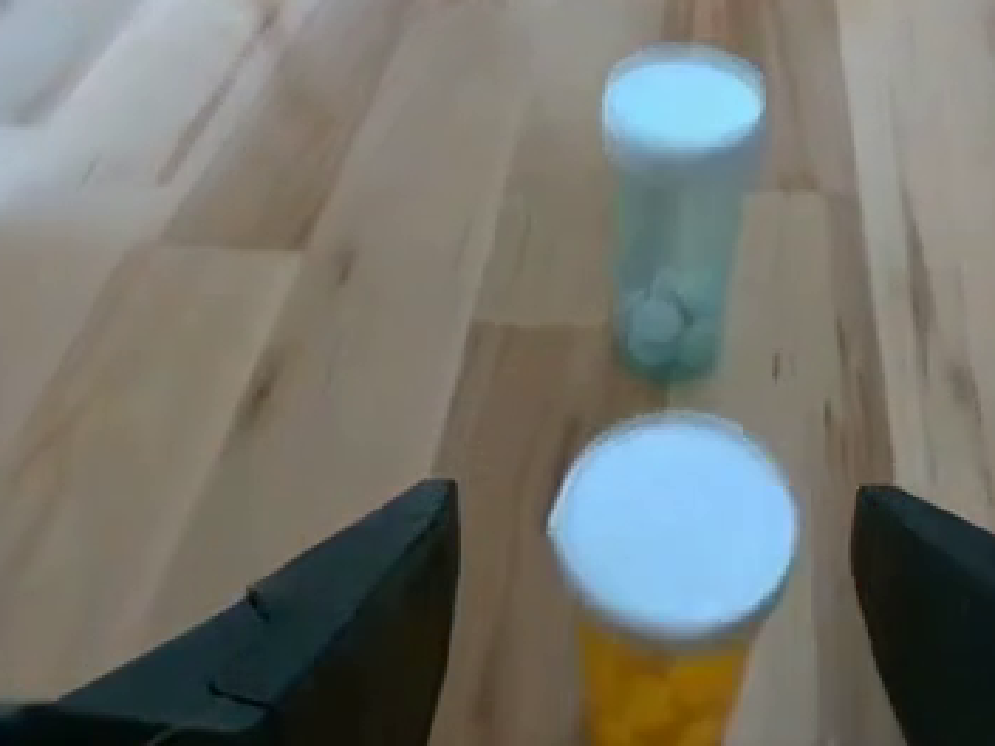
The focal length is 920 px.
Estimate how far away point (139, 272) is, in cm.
21.8
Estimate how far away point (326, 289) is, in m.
0.21
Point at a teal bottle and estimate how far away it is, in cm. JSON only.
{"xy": [676, 213], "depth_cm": 15.6}
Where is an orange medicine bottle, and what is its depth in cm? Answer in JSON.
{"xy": [665, 594], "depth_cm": 9.6}
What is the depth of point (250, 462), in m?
0.18
